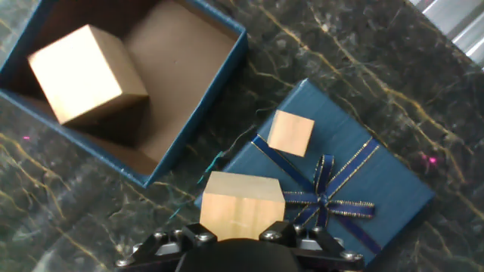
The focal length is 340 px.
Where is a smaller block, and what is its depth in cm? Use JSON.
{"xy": [291, 128], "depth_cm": 26.6}
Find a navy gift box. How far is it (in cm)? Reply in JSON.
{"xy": [383, 184], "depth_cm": 29.5}
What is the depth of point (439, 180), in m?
0.33
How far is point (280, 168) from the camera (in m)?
0.30
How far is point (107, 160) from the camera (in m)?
0.26
